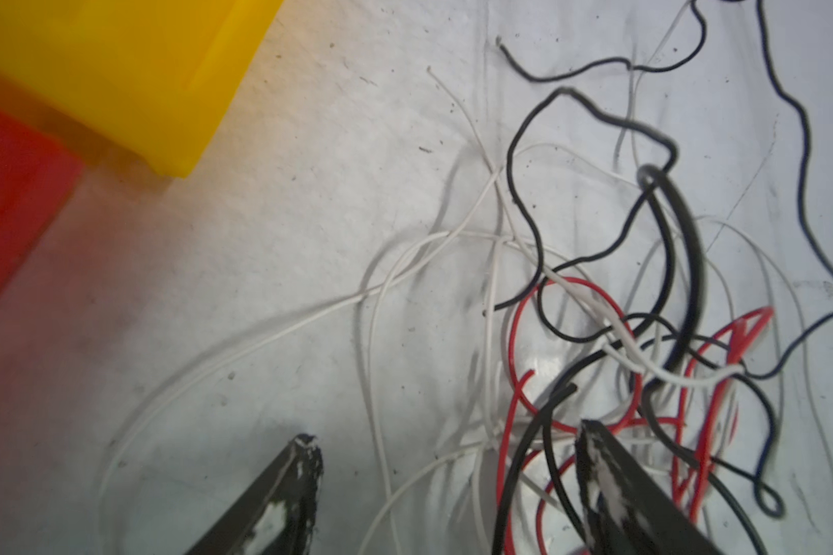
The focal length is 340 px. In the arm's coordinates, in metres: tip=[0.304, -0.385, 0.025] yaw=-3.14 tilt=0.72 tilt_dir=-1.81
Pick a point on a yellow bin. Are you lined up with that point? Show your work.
Yellow bin: at (121, 32)
Going straight down, the gripper lands at: (422, 436)
Error right in the image ≈ -0.066 m
Error up in the image ≈ 0.078 m
Image right, in the arm's axes = (cos(yaw), sin(yaw)) = (cos(-3.14), sin(-3.14)) = (-1.000, -0.002)
Image up, in the arm's axes = (-sin(yaw), cos(yaw)) = (0.002, -1.000)
Move = error right · image right + error up · image up = -0.066 · (-1.000, -0.002) + 0.078 · (0.002, -1.000) = (0.066, -0.078) m
New position = tip + move = (0.304, -0.385) + (0.066, -0.078) = (0.370, -0.463) m
Length of the move = √(0.066² + (-0.078)²) = 0.102 m
Lined up (within 0.02 m)? 0.102 ≥ 0.02, so no
